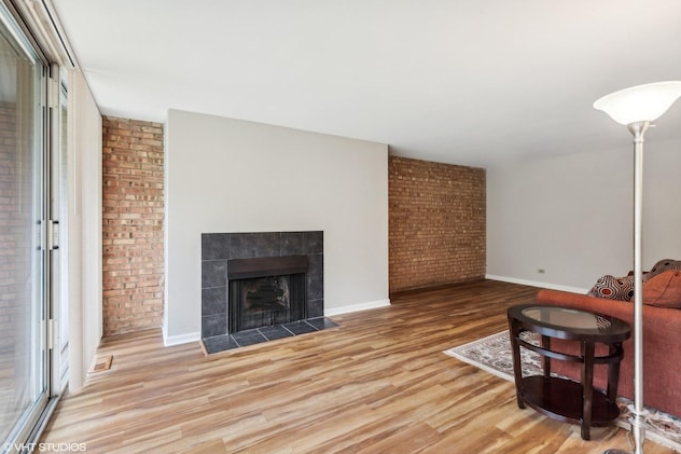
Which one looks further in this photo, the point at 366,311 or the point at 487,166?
the point at 487,166

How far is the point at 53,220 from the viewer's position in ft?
7.11

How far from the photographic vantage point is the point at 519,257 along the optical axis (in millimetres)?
6348

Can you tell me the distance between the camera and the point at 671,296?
2.04m

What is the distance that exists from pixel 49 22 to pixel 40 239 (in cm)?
131

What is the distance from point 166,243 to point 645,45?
428 centimetres

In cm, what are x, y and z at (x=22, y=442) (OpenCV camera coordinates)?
(-170, 115, 168)

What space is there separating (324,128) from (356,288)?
2.19 meters

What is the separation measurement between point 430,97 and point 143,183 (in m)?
3.26

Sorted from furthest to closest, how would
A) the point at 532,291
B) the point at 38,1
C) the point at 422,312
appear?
the point at 532,291, the point at 422,312, the point at 38,1

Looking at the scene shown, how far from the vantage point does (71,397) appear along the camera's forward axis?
2248 mm

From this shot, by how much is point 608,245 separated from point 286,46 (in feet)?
19.4

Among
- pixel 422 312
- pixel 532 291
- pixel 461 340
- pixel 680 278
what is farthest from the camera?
pixel 532 291

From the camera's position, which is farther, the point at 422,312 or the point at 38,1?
the point at 422,312

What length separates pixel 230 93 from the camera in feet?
9.34

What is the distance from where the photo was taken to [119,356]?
2.94 metres

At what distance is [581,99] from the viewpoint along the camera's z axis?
9.82 feet

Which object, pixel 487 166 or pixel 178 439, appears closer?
pixel 178 439

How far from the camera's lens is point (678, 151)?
452cm

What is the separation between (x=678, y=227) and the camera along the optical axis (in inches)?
178

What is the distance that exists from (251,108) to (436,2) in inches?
82.9

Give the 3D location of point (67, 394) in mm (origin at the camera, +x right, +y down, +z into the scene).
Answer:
(-1975, 1208, 2279)

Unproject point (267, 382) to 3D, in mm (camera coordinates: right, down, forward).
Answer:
(-573, 1224, 2479)
